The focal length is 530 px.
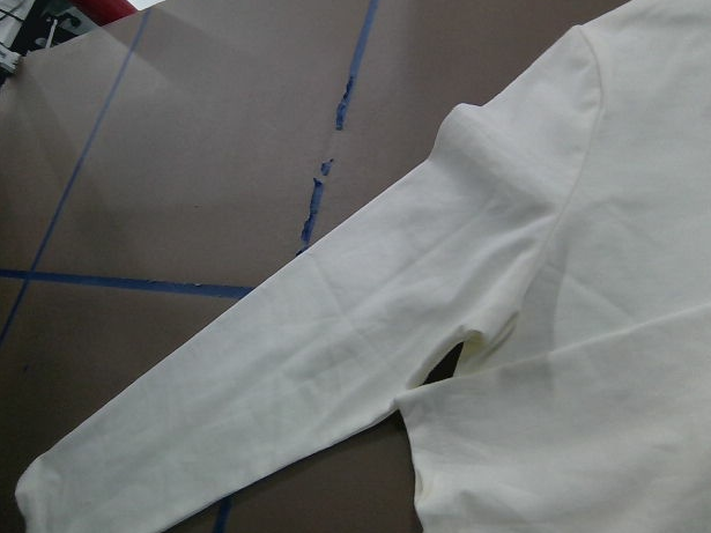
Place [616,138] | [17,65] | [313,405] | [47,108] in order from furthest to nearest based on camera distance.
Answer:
[17,65], [47,108], [313,405], [616,138]

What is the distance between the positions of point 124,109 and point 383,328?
500mm

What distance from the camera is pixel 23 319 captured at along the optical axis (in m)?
0.589

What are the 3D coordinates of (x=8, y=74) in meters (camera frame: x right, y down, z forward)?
(-0.619, -0.343, 0.945)

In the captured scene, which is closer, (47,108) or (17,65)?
(47,108)

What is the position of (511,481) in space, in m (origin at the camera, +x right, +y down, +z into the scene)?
(0.077, 0.107, 0.265)

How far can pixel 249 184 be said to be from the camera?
1.546 feet

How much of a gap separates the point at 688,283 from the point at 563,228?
0.069 metres

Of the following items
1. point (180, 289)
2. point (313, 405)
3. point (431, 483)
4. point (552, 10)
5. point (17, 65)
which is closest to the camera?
point (431, 483)

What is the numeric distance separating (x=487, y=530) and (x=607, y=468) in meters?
0.065

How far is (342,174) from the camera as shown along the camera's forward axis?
415mm

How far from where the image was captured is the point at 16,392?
53.8 centimetres

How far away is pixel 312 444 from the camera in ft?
1.098

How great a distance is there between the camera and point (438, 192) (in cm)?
35.8

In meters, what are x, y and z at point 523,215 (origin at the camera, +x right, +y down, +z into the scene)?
(0.100, -0.030, 0.319)

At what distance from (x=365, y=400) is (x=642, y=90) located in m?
0.245

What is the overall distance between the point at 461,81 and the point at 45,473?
47.2cm

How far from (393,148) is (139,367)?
0.917 feet

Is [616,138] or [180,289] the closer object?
[616,138]

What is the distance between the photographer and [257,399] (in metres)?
0.371

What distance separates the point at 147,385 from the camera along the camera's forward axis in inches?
17.21

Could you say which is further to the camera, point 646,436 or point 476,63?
point 476,63

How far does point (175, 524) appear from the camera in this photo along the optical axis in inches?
14.44
